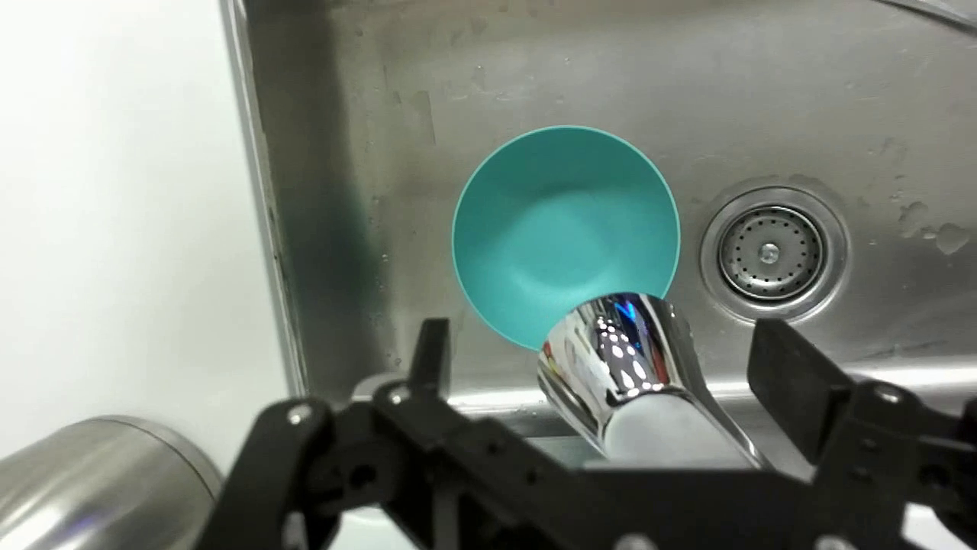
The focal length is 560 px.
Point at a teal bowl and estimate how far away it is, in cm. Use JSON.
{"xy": [565, 230], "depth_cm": 47.5}
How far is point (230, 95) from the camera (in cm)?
36.7
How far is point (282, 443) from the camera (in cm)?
9.9
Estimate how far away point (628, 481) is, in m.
0.09
